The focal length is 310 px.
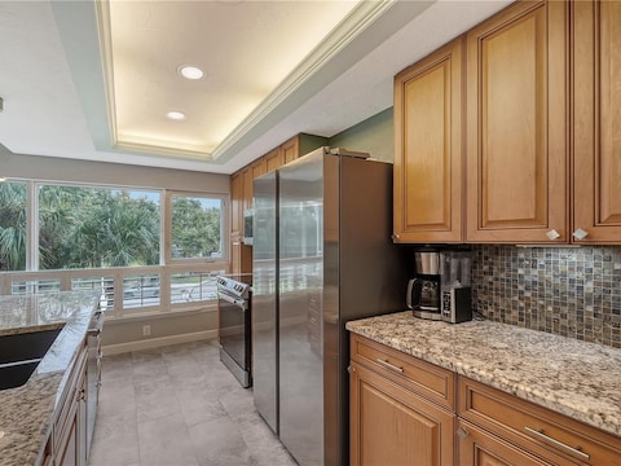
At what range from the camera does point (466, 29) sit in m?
1.48

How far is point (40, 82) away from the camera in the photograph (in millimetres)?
1650

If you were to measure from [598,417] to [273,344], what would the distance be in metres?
1.59

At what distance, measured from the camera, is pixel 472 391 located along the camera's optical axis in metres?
1.16

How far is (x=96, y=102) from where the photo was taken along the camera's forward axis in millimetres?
1920

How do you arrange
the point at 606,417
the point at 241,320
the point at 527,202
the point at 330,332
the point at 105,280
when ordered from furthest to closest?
the point at 105,280
the point at 241,320
the point at 330,332
the point at 527,202
the point at 606,417

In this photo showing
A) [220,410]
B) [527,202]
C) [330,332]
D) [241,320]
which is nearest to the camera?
[527,202]

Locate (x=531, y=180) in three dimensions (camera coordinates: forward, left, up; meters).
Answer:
(1.32, -0.84, 0.20)

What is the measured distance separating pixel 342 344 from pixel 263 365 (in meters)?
0.83

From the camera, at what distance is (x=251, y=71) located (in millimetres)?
2038

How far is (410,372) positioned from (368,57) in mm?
1481

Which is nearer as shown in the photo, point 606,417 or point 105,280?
point 606,417

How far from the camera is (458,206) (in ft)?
5.08

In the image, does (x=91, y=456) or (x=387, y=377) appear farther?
(x=91, y=456)

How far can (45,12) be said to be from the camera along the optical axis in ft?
3.83

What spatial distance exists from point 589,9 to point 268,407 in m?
2.53

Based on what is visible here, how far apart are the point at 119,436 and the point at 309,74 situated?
2621 mm

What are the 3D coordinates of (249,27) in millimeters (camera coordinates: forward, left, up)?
(1612, 329, 1067)

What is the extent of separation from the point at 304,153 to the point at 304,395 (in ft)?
6.09

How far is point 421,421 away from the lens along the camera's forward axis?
4.32 ft

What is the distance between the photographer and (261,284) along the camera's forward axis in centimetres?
222

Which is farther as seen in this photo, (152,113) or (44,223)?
(44,223)

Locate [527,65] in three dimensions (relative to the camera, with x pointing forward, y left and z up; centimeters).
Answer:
(133, -84, 66)
